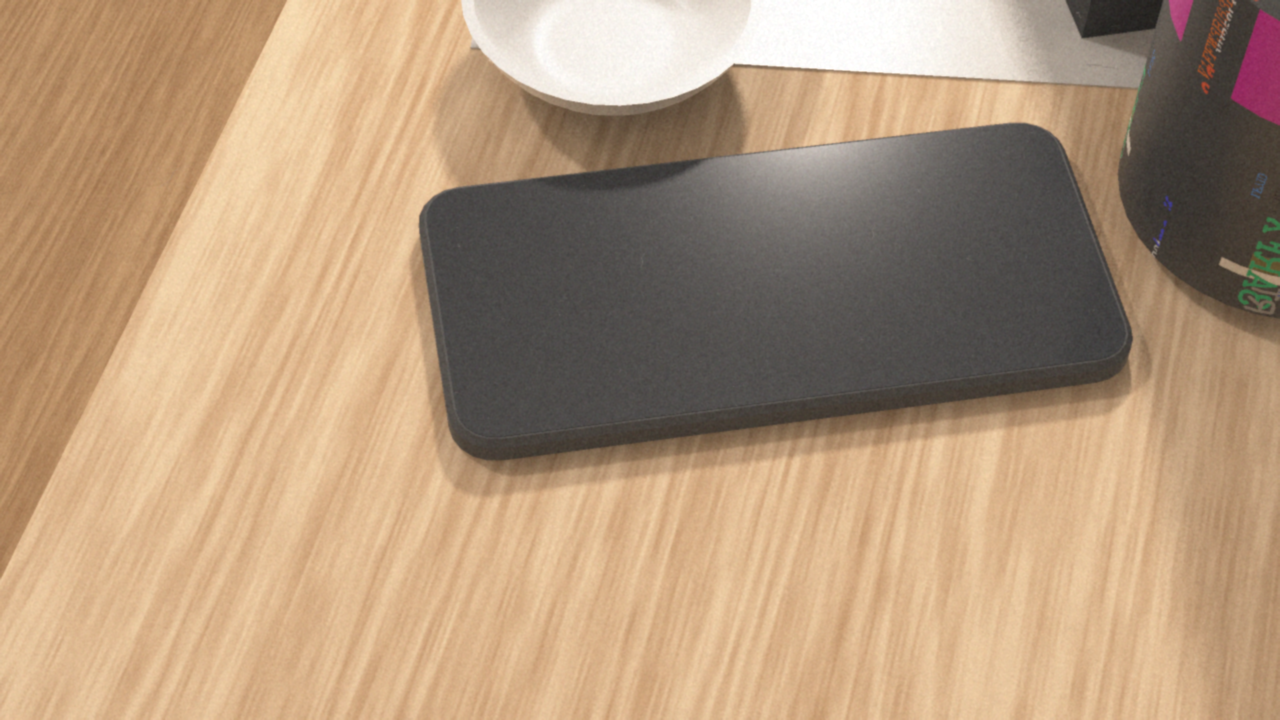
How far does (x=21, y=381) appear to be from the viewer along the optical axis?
143.6cm

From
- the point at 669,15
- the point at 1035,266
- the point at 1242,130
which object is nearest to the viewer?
the point at 1242,130

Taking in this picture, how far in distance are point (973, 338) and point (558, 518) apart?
0.346 feet

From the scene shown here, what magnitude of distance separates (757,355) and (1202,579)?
11.1 cm

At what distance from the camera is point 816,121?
593 millimetres

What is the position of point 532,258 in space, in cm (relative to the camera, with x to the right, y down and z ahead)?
(-2.5, -2.4, 55.4)

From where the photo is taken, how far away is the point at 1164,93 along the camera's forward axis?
0.532 metres

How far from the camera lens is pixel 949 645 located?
0.504m

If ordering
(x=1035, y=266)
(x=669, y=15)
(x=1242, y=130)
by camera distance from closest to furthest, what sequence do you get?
(x=1242, y=130)
(x=1035, y=266)
(x=669, y=15)

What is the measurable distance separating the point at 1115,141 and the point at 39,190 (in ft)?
3.499

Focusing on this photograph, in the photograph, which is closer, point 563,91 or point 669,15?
point 563,91

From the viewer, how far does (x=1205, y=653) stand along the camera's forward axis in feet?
1.655

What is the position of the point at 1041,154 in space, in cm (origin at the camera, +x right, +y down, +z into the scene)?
(9.8, -5.0, 57.7)

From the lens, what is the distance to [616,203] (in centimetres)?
56.5

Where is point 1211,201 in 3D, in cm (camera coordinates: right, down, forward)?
(12.9, -3.6, 53.3)

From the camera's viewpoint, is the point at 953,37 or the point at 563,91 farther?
the point at 953,37

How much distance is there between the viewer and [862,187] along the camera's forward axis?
570 millimetres

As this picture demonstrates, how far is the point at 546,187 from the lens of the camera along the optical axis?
0.567 metres

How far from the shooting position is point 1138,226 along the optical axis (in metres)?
0.563

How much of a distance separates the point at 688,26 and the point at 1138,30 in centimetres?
11.8

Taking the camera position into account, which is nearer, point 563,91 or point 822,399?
point 822,399

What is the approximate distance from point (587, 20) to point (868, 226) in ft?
0.321

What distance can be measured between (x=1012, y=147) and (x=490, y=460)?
154 millimetres
